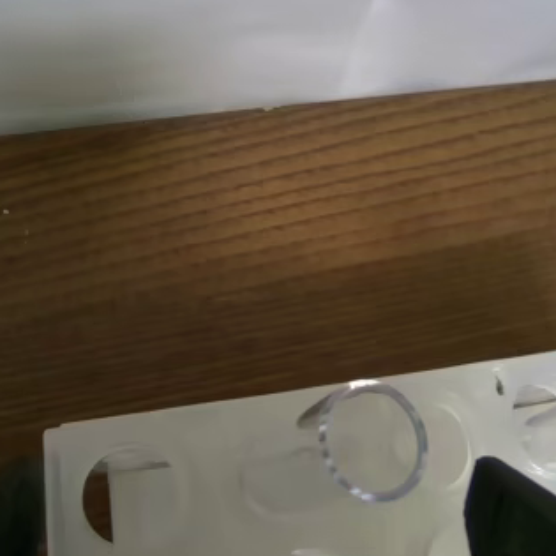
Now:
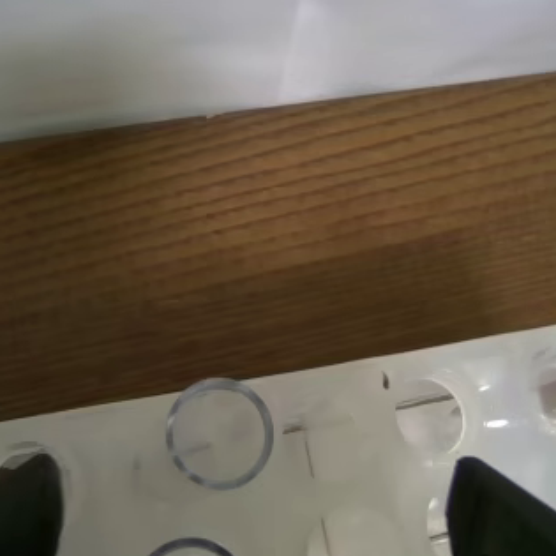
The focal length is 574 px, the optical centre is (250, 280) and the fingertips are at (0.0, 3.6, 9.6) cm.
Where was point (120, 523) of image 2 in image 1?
[232, 535]
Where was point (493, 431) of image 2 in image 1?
out of view
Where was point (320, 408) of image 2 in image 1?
[430, 414]
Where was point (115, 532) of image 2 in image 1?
[227, 544]
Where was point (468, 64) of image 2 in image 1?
[533, 63]
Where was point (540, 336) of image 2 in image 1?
out of view
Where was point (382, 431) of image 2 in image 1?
[495, 439]
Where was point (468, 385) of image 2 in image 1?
out of view
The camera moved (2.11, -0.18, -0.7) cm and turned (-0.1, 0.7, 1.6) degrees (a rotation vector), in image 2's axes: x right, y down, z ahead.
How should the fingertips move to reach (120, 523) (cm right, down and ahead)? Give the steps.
Match in image 1: (232, 535)
Lens distortion: small
Corrected for the turn = (232, 535) rotated by (0.1, -0.7, -1.6) degrees = (232, 534)
Shift in x = 232 - 120 = 112 px
Pixels from centre = 232 - 250 = -18 px
Depth = (focal length * move right - pixels from centre * move ahead) / shift = (574 * 2.11 - (-18) * (-0.7)) / 112 = (1211.14 - 12.6) / 112 = 1198.54 / 112 = 10.7 cm
Right of the camera = (x - centre x) * depth / focal length = (120 - 250) * 10.7 / 574 = -2.4 cm
Down from the camera = (y - centre y) * depth / focal length = (523 - 280) * 10.7 / 574 = 4.5 cm
From the fingertips = (right, down, depth) - fingertips = (-2.4, 4.5, 10.7) - (0.0, 3.6, 9.6) = (-2.4, 0.9, 1.1) cm
Between the fingers? maybe
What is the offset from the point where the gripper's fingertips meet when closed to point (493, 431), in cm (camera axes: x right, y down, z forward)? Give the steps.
Match in image 1: out of view, so can't triangulate
Depth: about 12.8 cm
Right of the camera = (x - centre x) * depth / focal length = (493 - 250) * 12.8 / 574 = 5.4 cm
Down from the camera = (y - centre y) * depth / focal length = (431 - 280) * 12.8 / 574 = 3.4 cm
From the fingertips = (right, down, depth) - fingertips = (5.4, 3.4, 12.8) - (0.0, 3.6, 9.6) = (5.4, -0.2, 3.2) cm
Between the fingers? no
